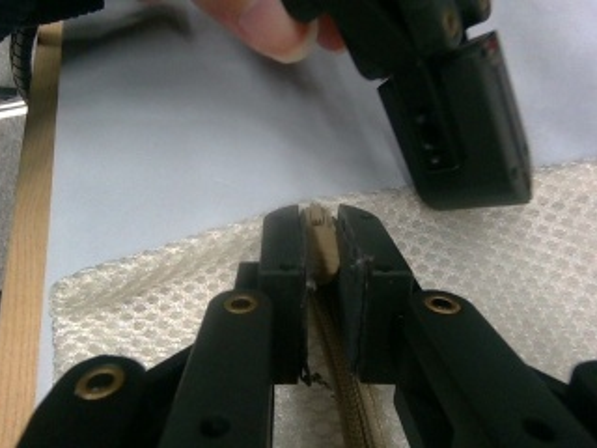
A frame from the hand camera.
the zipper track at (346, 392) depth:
8.8 centimetres
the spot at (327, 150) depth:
13.6 centimetres
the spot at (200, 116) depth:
14.6 centimetres
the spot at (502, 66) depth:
8.8 centimetres
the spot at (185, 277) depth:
10.9 centimetres
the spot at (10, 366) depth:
12.3 centimetres
